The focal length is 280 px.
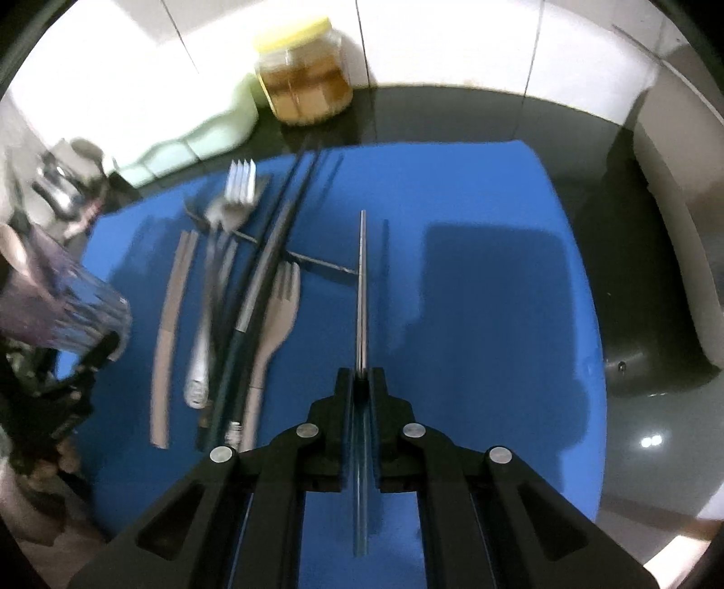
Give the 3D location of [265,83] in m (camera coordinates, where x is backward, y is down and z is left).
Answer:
(-0.187, -0.204, 0.090)

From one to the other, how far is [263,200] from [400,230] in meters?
0.117

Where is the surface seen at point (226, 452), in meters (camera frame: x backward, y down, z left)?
(-0.066, 0.043, 0.040)

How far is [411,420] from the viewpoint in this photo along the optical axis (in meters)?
0.085

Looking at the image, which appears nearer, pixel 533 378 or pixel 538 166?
pixel 533 378

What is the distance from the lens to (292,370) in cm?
16.5

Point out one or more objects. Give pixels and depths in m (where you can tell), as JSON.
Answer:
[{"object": "pale green tray", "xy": [199, 136], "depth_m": 0.214}, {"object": "metal fork", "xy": [240, 186], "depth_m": 0.189}, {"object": "yellow-lidded jar", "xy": [303, 77], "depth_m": 0.181}, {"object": "dark countertop", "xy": [634, 408]}, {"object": "blue mat", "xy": [475, 281], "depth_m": 0.168}, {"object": "slim metal chopstick", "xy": [362, 281]}]

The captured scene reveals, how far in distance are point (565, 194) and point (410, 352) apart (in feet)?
0.650

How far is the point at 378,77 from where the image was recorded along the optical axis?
24.3 centimetres

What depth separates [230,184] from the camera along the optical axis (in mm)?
189

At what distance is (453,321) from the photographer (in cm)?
16.3

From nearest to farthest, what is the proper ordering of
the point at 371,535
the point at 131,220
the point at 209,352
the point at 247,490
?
the point at 247,490
the point at 371,535
the point at 209,352
the point at 131,220

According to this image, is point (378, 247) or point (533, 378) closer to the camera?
point (533, 378)

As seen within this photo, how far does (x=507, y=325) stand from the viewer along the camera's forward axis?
0.515 feet

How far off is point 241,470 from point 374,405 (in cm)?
5.0

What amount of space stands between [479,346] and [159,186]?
1.238 feet

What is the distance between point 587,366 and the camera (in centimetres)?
14.0

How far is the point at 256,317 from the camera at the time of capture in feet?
0.543
